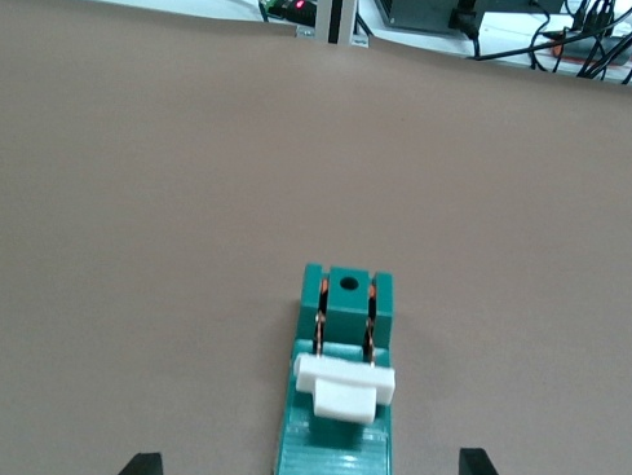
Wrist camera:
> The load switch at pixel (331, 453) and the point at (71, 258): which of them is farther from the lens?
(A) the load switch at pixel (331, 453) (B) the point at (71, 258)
B
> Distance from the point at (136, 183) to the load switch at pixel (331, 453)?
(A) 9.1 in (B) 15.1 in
A
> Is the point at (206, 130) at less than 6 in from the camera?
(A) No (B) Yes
A
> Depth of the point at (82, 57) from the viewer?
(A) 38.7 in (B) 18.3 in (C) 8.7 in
B
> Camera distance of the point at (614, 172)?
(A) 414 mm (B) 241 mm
A
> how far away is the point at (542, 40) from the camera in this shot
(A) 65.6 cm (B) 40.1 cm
A
